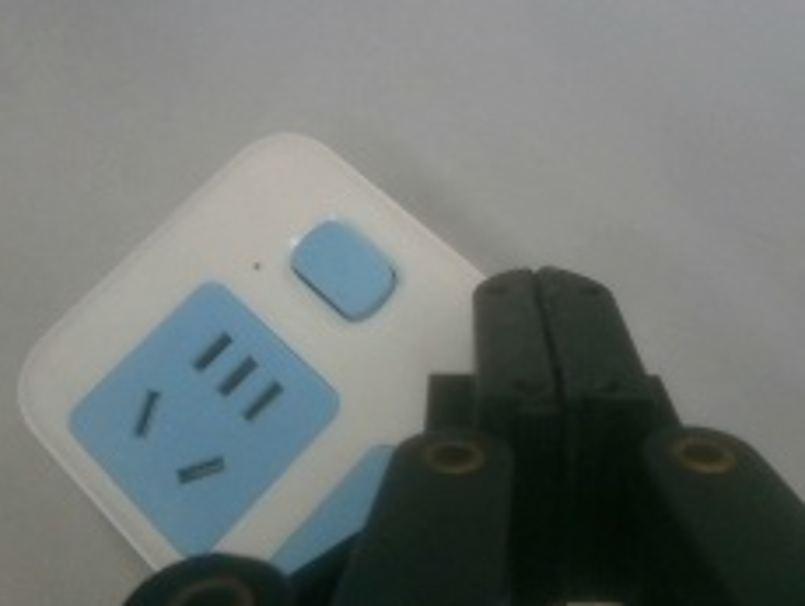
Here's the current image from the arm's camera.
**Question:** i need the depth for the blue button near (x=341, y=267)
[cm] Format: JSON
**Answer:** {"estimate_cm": 13}

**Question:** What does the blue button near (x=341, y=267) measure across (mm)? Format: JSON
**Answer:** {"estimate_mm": 13}

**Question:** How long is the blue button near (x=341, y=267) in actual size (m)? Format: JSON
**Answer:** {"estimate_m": 0.02}

